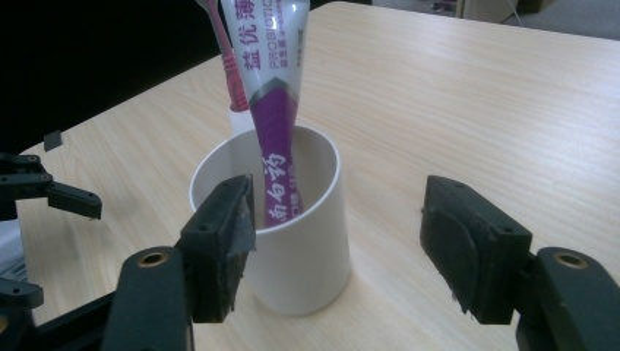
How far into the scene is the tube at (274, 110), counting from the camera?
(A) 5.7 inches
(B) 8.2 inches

(A)

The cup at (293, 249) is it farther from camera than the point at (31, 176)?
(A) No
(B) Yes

(A)

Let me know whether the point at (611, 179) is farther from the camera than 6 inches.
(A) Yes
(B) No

(A)

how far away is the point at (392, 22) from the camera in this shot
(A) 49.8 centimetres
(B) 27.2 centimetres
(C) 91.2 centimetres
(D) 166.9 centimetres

(A)

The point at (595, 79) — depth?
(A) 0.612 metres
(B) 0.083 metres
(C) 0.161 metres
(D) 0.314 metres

(D)

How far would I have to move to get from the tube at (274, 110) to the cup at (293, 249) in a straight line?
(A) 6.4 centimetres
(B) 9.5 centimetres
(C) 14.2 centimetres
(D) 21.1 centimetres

(A)

